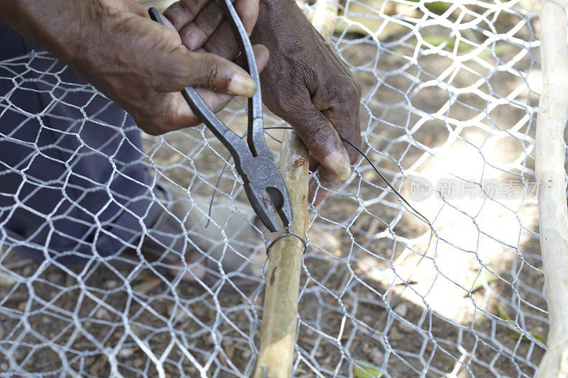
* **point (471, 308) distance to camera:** 87.8 cm
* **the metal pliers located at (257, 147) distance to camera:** 65.3 cm
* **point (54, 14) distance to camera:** 60.5 cm
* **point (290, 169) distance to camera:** 69.3 cm
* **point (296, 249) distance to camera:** 64.0 cm
